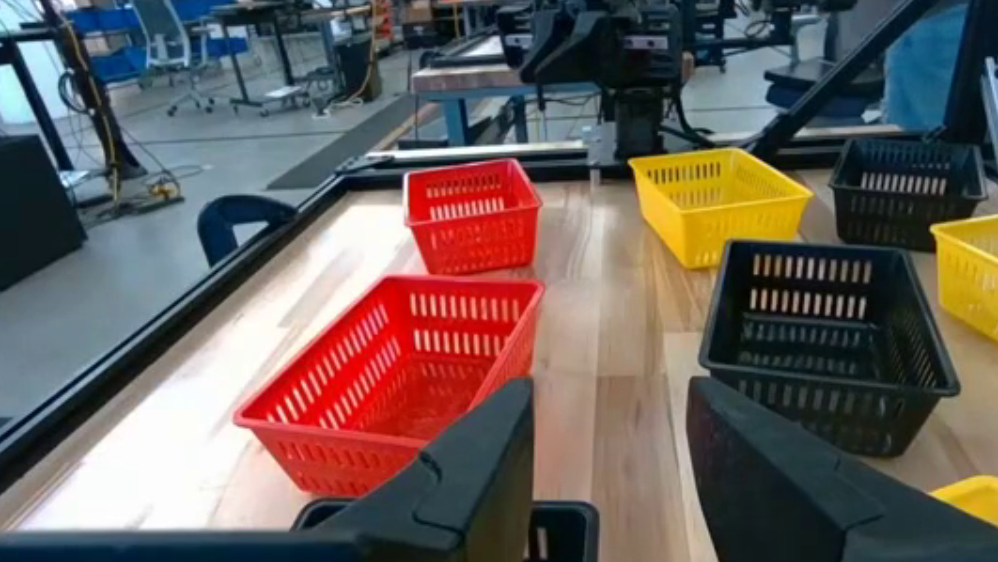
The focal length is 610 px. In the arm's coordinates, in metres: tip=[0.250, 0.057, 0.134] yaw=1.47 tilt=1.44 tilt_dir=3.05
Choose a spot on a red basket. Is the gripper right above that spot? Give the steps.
Red basket: at (429, 343)
Going straight down, the gripper lands: below the image
Gap right in the image: about -0.113 m
Gap up in the image: about 0.263 m
Image right, in the arm's axes = (cos(yaw), sin(yaw)) = (cos(1.47), sin(1.47)) = (0.101, 0.995)
Image up, in the arm's axes = (-sin(yaw), cos(yaw)) = (-0.995, 0.101)
Move = gap right * image right + gap up * image up = -0.113 * (0.101, 0.995) + 0.263 * (-0.995, 0.101) = (-0.273, -0.086) m
Goal = tip + move = (0.250, 0.057) + (-0.273, -0.086) = (-0.023, -0.029) m
Distance to move = sqrt((-0.273)^2 + (-0.086)^2) = 0.286 m
Lined up (within 0.02 m)? 0.286 >= 0.02, so no
